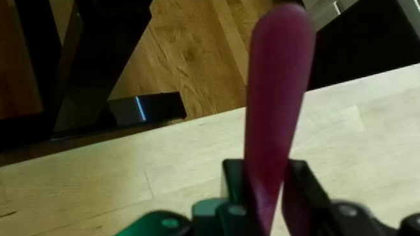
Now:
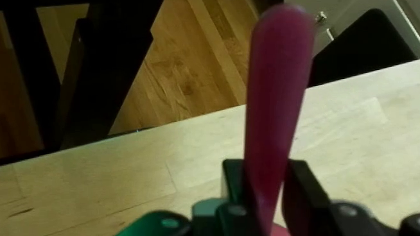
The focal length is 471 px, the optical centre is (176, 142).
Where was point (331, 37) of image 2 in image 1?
[337, 11]
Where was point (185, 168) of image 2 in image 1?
[163, 174]
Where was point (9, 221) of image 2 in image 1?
out of view
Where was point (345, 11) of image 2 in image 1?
out of view
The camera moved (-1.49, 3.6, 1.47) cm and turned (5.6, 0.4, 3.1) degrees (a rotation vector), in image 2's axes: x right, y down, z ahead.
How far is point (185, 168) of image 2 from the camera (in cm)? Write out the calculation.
In image 1: (163, 174)
Lens distortion: small
With the camera's turn undone = (163, 174) rotated by (-5.6, -0.4, -3.1) degrees = (163, 221)
Parallax in y = 221 - 168 = 53 px
Pixels from centre = 221 - 142 = 79 px
Depth = (focal length * move down - pixels from centre * move ahead) / parallax = (471 * 3.6 - 79 * 1.47) / 53 = (1695.6 - 116.13) / 53 = 1579.47 / 53 = 29.8 cm
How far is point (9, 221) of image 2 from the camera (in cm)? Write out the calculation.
In image 1: out of view, so can't triangulate
Depth ≈ 24.6 cm
